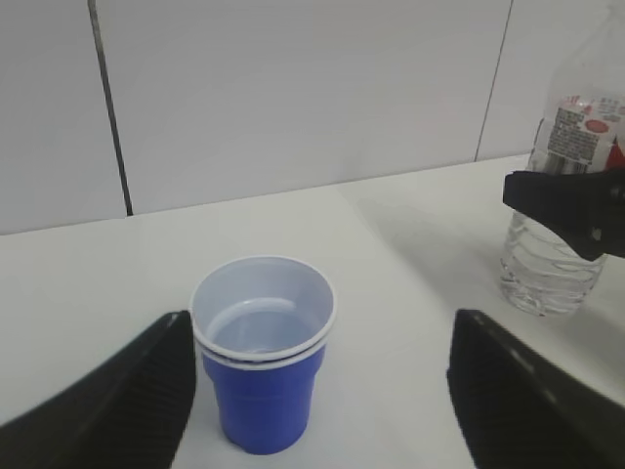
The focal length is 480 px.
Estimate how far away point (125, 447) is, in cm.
7.8
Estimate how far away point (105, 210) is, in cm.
43.0
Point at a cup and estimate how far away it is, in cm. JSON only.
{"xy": [264, 312], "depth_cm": 26.2}
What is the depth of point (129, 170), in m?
0.419
